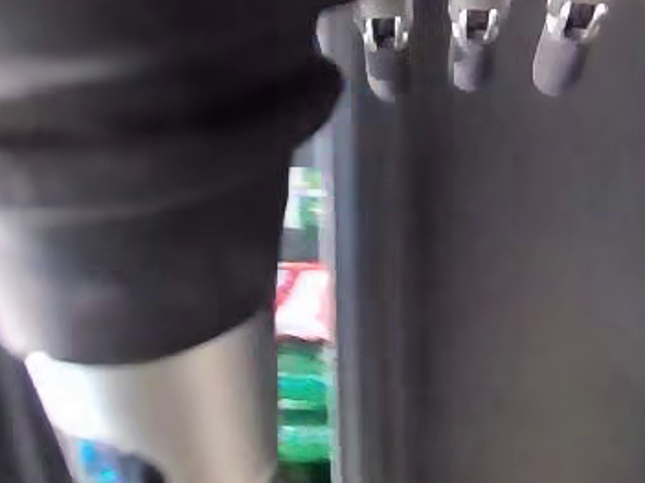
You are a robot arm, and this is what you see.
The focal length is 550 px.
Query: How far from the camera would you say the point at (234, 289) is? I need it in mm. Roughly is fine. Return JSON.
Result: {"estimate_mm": 69}
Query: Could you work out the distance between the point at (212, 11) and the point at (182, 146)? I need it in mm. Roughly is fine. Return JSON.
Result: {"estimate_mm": 13}
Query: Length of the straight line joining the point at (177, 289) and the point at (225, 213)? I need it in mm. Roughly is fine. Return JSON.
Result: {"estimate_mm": 10}
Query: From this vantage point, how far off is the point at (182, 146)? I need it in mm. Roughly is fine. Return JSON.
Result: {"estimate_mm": 55}
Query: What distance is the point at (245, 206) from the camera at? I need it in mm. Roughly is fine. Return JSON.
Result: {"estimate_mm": 63}
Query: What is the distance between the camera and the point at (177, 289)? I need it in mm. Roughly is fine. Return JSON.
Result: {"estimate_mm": 64}
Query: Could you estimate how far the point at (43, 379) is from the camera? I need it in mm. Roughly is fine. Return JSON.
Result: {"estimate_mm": 73}
